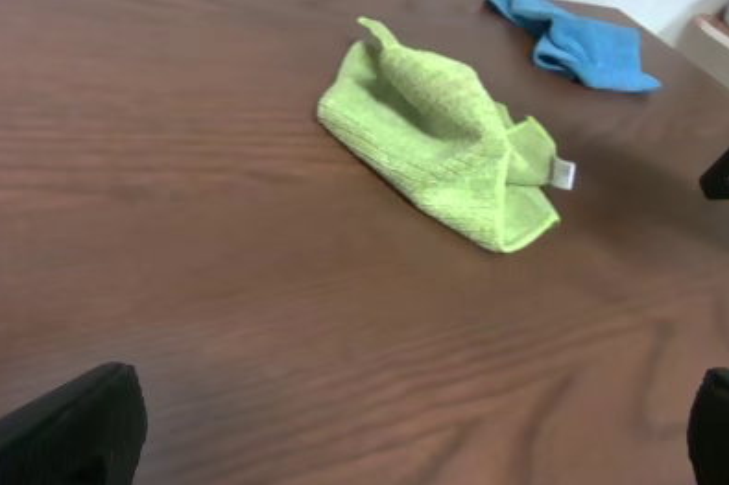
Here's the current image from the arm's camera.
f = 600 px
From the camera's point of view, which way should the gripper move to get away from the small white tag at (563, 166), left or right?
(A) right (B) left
(B) left
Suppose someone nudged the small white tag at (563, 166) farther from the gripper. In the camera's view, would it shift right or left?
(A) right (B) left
(A) right
